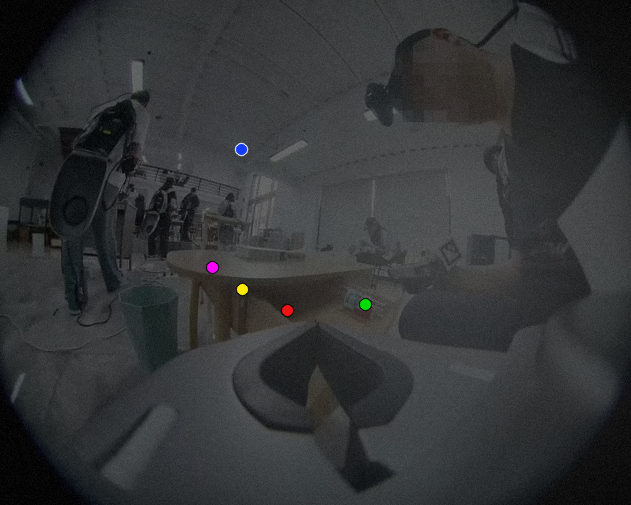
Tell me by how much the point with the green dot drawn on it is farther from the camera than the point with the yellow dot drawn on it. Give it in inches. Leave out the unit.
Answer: 4.7
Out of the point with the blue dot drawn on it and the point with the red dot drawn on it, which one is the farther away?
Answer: point with the blue dot drawn on it
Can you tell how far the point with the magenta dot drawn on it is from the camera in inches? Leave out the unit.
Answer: 10.7
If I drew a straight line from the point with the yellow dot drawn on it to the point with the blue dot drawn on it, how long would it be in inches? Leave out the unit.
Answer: 176.4
